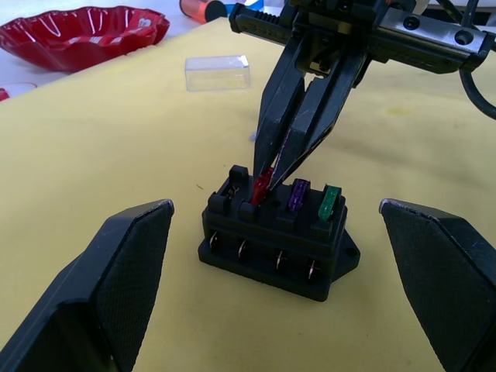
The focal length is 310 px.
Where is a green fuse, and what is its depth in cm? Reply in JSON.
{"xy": [331, 193], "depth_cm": 13.3}
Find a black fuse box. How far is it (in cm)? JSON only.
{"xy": [295, 252], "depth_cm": 13.2}
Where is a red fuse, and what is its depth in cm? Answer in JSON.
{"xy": [262, 182], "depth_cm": 14.3}
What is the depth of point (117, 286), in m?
0.06
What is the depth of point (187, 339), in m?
0.12
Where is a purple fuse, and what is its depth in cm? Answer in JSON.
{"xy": [300, 185], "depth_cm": 13.9}
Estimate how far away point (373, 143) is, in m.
0.23
